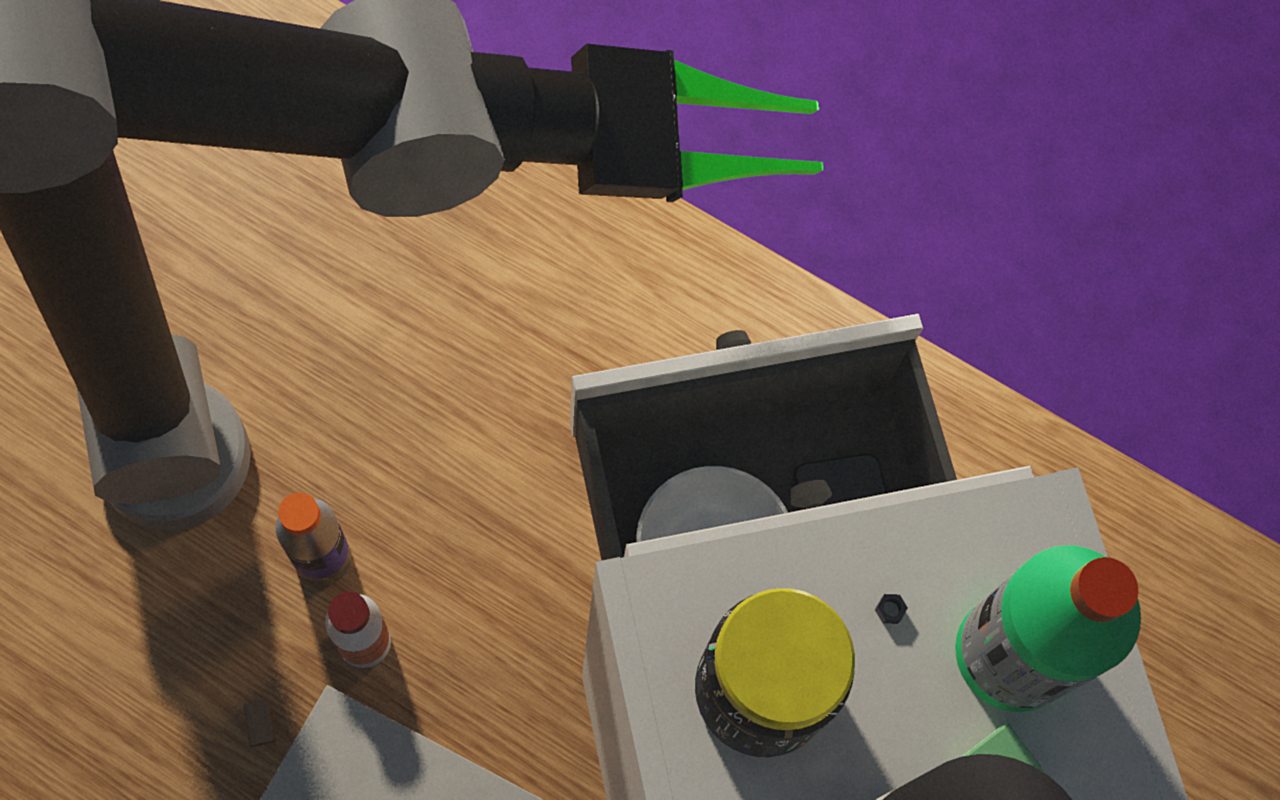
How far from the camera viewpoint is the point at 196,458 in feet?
3.837

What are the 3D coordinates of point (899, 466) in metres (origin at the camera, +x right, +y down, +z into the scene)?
(0.203, 0.052, 1.191)

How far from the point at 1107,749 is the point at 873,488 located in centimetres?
33.1

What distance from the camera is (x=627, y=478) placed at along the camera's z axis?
117.5 centimetres

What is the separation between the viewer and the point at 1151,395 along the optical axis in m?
2.155

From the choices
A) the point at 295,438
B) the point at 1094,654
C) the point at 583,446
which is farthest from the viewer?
the point at 295,438

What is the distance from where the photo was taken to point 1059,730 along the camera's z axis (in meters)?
0.889

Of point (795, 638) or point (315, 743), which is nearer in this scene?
point (795, 638)

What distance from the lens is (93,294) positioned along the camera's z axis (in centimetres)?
92.5

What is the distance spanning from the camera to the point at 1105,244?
7.338ft

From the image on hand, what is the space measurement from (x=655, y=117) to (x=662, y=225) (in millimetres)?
396

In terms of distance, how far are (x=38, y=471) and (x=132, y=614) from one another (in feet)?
0.502

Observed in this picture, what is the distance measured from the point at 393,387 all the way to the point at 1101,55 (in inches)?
58.07

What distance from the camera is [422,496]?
1.301 meters

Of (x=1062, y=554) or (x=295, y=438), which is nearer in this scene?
(x=1062, y=554)

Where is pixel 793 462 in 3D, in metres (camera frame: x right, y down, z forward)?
(0.120, 0.049, 1.187)

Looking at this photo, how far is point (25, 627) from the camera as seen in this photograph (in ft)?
4.077
